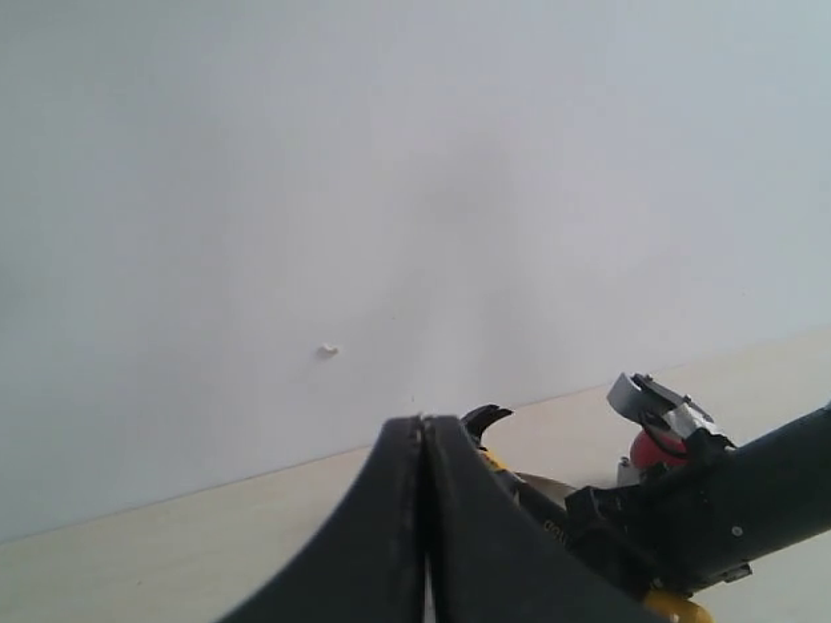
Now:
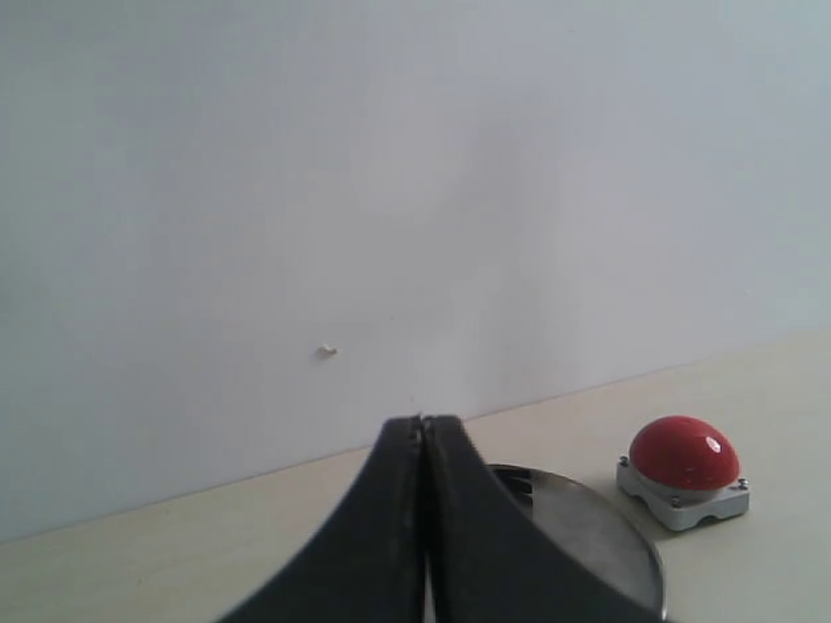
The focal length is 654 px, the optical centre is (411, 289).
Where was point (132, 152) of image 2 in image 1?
[131, 151]
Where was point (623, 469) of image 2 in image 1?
[624, 469]
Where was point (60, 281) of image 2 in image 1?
[59, 281]
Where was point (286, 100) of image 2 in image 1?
[286, 99]
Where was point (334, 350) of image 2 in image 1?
[335, 350]
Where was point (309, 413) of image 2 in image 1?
[309, 413]
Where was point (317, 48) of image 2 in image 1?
[317, 47]
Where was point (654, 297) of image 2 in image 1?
[655, 297]
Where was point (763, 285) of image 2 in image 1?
[764, 285]
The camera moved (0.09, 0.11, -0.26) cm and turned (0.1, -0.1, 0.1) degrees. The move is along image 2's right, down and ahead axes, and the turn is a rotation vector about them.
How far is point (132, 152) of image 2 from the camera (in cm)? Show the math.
Same point in image 1: (131, 151)
Lens distortion: small
Corrected for the turn = (131, 151) rotated by (-0.1, 0.1, -0.1) degrees = (132, 153)
Parallax in y = 153 - 152 = 1 px, too small to triangulate
Depth ≈ 56.3 cm
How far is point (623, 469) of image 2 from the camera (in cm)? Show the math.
Same point in image 1: (624, 469)
Lens distortion: small
Corrected for the turn = (624, 469) rotated by (-0.1, 0.1, -0.1) degrees = (626, 470)
Parallax in x = 626 - 623 = 3 px, too small to triangulate
Depth ≈ 60.8 cm
